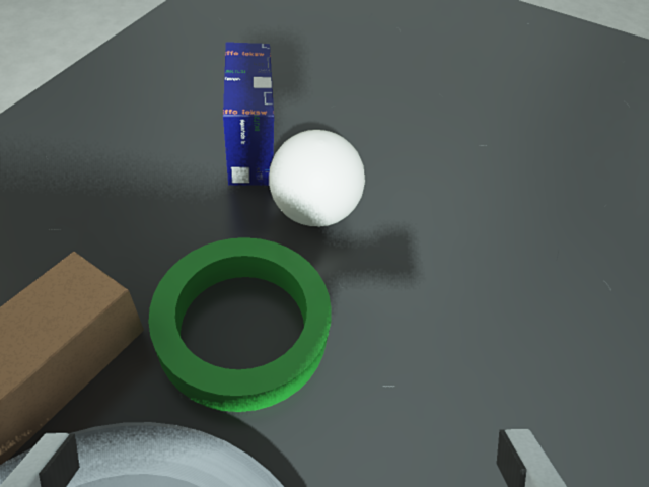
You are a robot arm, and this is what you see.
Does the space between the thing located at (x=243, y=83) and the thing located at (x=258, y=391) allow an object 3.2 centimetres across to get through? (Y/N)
Y.
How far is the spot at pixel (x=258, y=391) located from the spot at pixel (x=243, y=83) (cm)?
21.2
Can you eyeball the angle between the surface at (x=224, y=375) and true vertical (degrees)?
90
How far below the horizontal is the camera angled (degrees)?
52
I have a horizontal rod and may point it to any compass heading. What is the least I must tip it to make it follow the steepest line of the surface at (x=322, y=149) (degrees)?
10
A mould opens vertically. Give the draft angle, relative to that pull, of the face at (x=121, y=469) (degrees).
68
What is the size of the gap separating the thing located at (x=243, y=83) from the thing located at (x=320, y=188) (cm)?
0.6
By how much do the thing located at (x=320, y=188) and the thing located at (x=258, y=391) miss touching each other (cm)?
2.5
